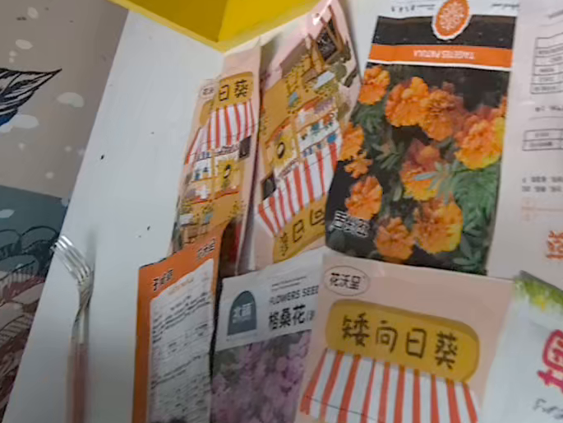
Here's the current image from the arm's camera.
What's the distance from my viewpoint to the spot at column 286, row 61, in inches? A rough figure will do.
16 in.
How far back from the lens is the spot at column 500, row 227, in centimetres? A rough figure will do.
It's roughly 23 cm from the lens.
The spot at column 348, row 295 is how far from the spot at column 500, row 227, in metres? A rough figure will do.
Around 0.09 m, point to point.
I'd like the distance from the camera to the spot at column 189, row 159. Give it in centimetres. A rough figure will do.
Roughly 50 cm from the viewpoint.
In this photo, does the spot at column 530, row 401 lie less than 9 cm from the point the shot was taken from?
No
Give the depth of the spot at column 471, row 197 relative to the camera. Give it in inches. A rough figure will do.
Approximately 10 in.
